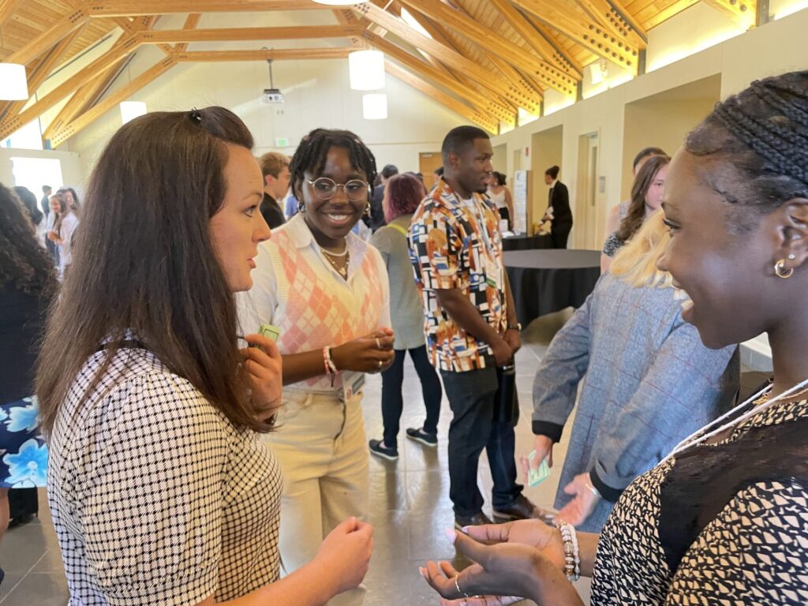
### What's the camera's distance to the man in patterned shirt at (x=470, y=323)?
2.77 m

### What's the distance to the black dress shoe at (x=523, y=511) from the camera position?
3.21 m

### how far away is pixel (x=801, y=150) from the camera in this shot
1.21 m

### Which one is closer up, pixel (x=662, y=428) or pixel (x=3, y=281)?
pixel (x=662, y=428)

